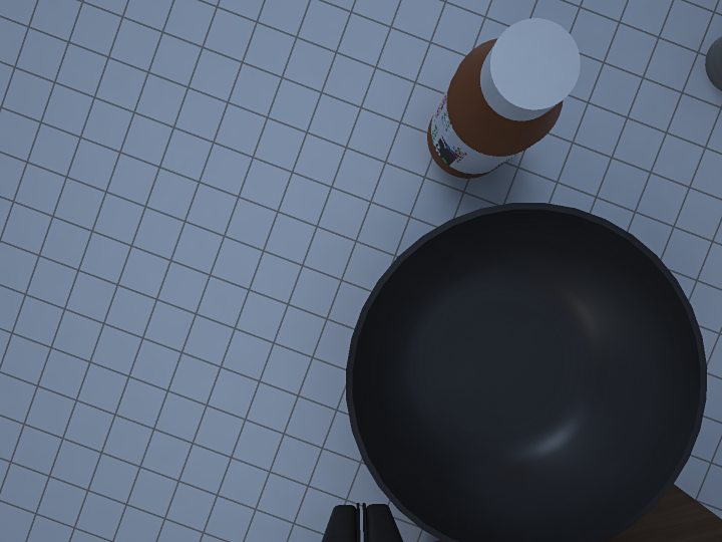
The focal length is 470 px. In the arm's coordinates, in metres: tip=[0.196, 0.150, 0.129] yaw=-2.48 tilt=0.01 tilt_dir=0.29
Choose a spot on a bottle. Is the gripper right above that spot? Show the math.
Bottle: pixel (503, 97)
Where the gripper would land: (361, 433)
Gap right in the picture ≈ 0.050 m
Gap up in the picture ≈ 0.134 m
Picture right, in the arm's axes = (cos(yaw), sin(yaw)) = (cos(-2.48), sin(-2.48)) = (-0.789, -0.614)
Picture up, in the arm's axes = (-sin(yaw), cos(yaw)) = (0.614, -0.789)
Move = gap right * picture right + gap up * picture up = 0.050 * (-0.789, -0.614) + 0.134 * (0.614, -0.789) = (0.043, -0.136) m
Goal = tip + move = (0.196, 0.150) + (0.043, -0.136) = (0.239, 0.014) m
Length of the move = sqrt(0.043^2 + (-0.136)^2) = 0.143 m
Lined up (within 0.02 m)? 0.143 >= 0.02, so no
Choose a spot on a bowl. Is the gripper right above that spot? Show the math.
Bowl: pixel (526, 377)
Where the gripper would land: (361, 433)
Gap right in the picture ≈ 0.089 m
Gap up in the picture ≈ 0.014 m
Picture right, in the arm's axes = (cos(yaw), sin(yaw)) = (cos(-2.48), sin(-2.48)) = (-0.789, -0.614)
Picture up, in the arm's axes = (-sin(yaw), cos(yaw)) = (0.614, -0.789)
Move = gap right * picture right + gap up * picture up = 0.089 * (-0.789, -0.614) + 0.014 * (0.614, -0.789) = (-0.062, -0.066) m
Goal = tip + move = (0.196, 0.150) + (-0.062, -0.066) = (0.134, 0.084) m
Length of the move = sqrt((-0.062)^2 + (-0.066)^2) = 0.091 m
Lined up (within 0.02 m)? 0.091 >= 0.02, so no
